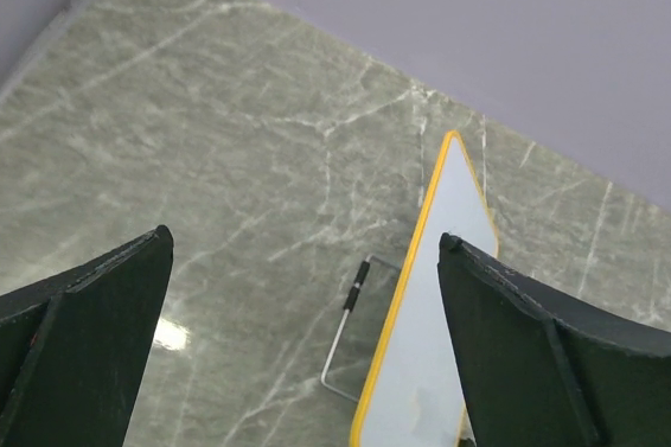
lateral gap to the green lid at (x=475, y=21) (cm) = not found
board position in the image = (x=428, y=311)
